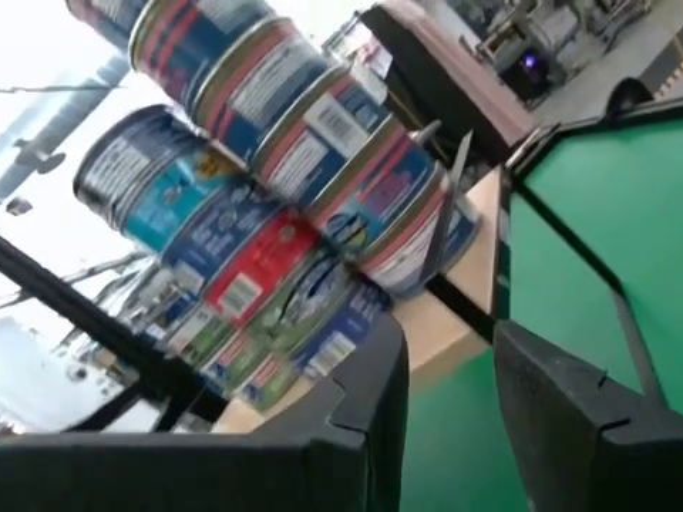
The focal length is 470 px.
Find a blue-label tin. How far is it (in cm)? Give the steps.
Location: (362, 205)
Endpoints: (329, 239), (416, 145)
Apparent size = sqrt((416 - 329)**2 + (239 - 145)**2) = 128 px
Physical size ~ 7.4 cm
Distance = focal length * physical size / apparent size = 470 * 7.4 / 128 = 27.2 cm
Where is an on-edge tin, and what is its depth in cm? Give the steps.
Location: (273, 64)
Endpoints: (214, 137), (299, 34)
Apparent size = sqrt((299 - 214)**2 + (137 - 34)**2) = 134 px
Physical size ~ 7.4 cm
Distance = focal length * physical size / apparent size = 470 * 7.4 / 134 = 26.0 cm
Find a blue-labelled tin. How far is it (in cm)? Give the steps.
Location: (310, 148)
Endpoints: (273, 190), (369, 94)
Apparent size = sqrt((369 - 273)**2 + (190 - 94)**2) = 136 px
Physical size ~ 7.8 cm
Distance = focal length * physical size / apparent size = 470 * 7.8 / 136 = 27.0 cm
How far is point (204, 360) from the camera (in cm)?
36.2
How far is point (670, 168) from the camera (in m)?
0.455
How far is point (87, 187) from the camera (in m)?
0.267
